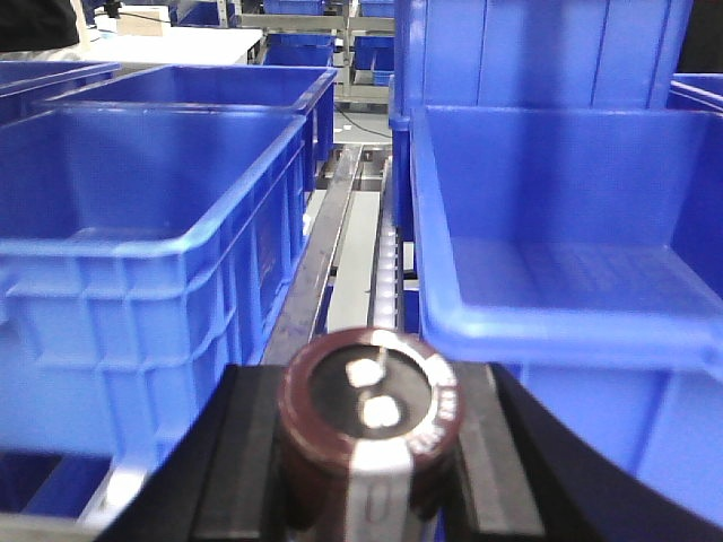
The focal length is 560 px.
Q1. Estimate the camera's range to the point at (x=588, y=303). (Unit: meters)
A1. Roughly 0.569 m.

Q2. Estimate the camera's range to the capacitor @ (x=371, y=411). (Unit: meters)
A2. Roughly 0.084 m.

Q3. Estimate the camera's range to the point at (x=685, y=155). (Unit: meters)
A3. Roughly 0.628 m.

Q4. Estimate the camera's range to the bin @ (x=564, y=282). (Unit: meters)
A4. Roughly 0.602 m.

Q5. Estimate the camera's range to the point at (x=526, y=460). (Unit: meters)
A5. Roughly 0.083 m.

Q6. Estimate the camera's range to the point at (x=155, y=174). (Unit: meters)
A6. Roughly 0.698 m.

